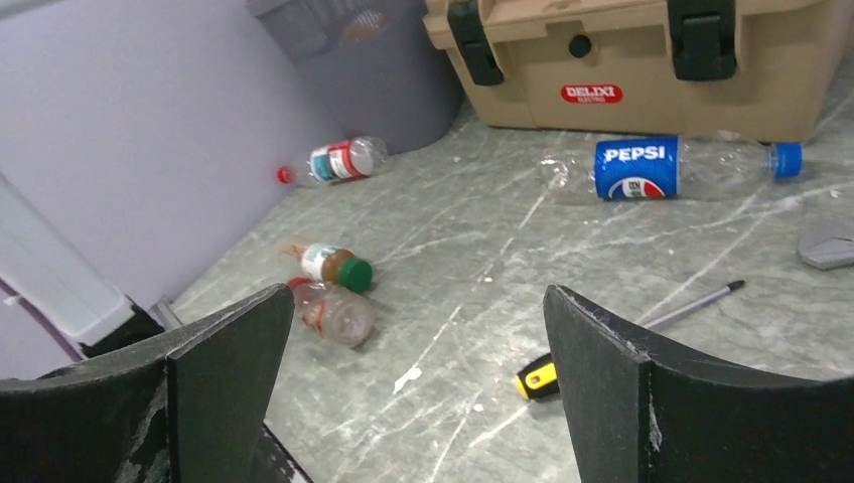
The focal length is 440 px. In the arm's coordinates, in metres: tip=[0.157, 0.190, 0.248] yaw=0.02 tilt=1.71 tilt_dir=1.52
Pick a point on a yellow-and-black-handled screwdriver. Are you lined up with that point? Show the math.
Yellow-and-black-handled screwdriver: pixel (538, 376)
Going straight down, the gripper lands: below the image
Gap right in the image ≈ -0.003 m
Gap up in the image ≈ 0.087 m
Image right, in the arm's axes = (cos(yaw), sin(yaw)) = (cos(0.02), sin(0.02)) = (1.000, 0.020)
Image up, in the arm's axes = (-sin(yaw), cos(yaw)) = (-0.020, 1.000)
Move = gap right × image right + gap up × image up = -0.003 × (1.000, 0.020) + 0.087 × (-0.020, 1.000) = (-0.005, 0.087) m
Target = tip + move = (0.157, 0.190) + (-0.005, 0.087) = (0.152, 0.277) m
Length of the move = √((-0.005)² + 0.087²) = 0.087 m
Lined up (within 0.02 m)? 0.087 ≥ 0.02, so no
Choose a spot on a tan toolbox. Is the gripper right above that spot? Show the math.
Tan toolbox: pixel (620, 65)
Going straight down, the gripper lands: below the image
Gap right in the image ≈ 0.163 m
Gap up in the image ≈ 0.375 m
Image right, in the arm's axes = (cos(yaw), sin(yaw)) = (cos(0.02), sin(0.02)) = (1.000, 0.020)
Image up, in the arm's axes = (-sin(yaw), cos(yaw)) = (-0.020, 1.000)
Move = gap right × image right + gap up × image up = 0.163 × (1.000, 0.020) + 0.375 × (-0.020, 1.000) = (0.155, 0.378) m
Target = tip + move = (0.157, 0.190) + (0.155, 0.378) = (0.312, 0.568) m
Length of the move = √(0.155² + 0.378²) = 0.409 m
Lined up (within 0.02 m)? 0.409 ≥ 0.02, so no
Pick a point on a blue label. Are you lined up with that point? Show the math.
Blue label: pixel (635, 171)
Going straight down, the gripper lands: below the image
Gap right in the image ≈ 0.133 m
Gap up in the image ≈ 0.269 m
Image right, in the arm's axes = (cos(yaw), sin(yaw)) = (cos(0.02), sin(0.02)) = (1.000, 0.020)
Image up, in the arm's axes = (-sin(yaw), cos(yaw)) = (-0.020, 1.000)
Move = gap right × image right + gap up × image up = 0.133 × (1.000, 0.020) + 0.269 × (-0.020, 1.000) = (0.128, 0.272) m
Target = tip + move = (0.157, 0.190) + (0.128, 0.272) = (0.285, 0.462) m
Length of the move = √(0.128² + 0.272²) = 0.301 m
Lined up (within 0.02 m)? 0.301 ≥ 0.02, so no
